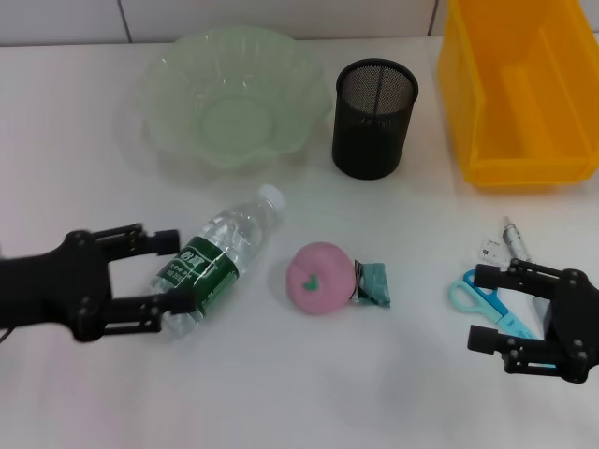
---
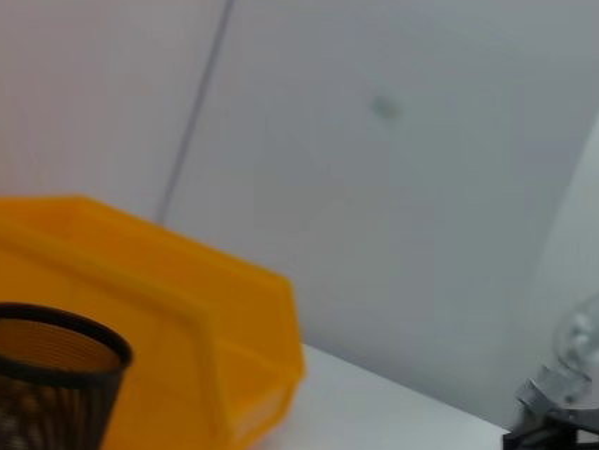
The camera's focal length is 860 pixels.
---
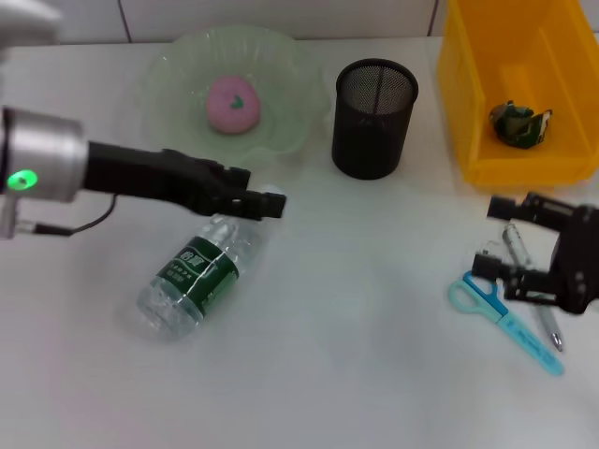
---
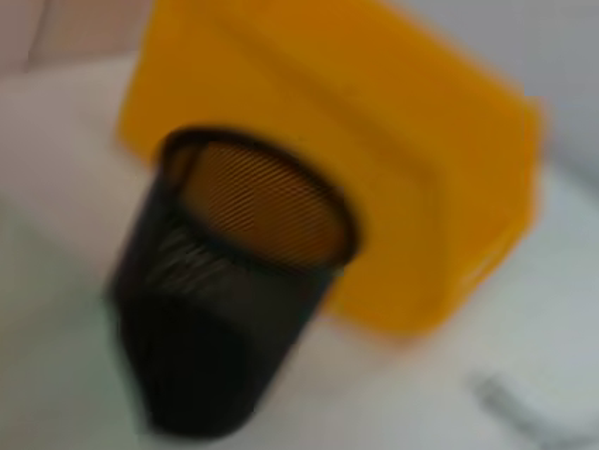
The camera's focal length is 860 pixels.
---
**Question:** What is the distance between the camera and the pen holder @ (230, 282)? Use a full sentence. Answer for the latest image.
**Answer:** Relative to the camera, the pen holder @ (230, 282) sits at a depth of 30.6 centimetres.

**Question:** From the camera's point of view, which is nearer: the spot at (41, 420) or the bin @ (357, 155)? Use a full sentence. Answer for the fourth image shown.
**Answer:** Comparing the spot at (41, 420) and the bin @ (357, 155), the smaller distance from the camera belongs to the spot at (41, 420).

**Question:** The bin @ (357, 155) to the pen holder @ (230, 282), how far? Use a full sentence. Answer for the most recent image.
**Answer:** The bin @ (357, 155) and the pen holder @ (230, 282) sit about 12.4 centimetres from each other.

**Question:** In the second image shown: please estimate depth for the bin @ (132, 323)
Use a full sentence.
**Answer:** In camera coordinates, the bin @ (132, 323) has a depth of 50.5 centimetres.

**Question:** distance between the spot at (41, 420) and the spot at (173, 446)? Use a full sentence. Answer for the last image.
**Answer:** The estimated distance from the spot at (173, 446) to the spot at (41, 420) is 5.3 centimetres.

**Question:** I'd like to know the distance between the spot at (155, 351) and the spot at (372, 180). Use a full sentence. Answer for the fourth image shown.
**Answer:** The Euclidean distance from the spot at (155, 351) to the spot at (372, 180) measures 13.7 centimetres.

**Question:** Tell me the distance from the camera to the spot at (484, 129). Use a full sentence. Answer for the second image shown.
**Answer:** The distance from the camera to the spot at (484, 129) is 86.6 centimetres.

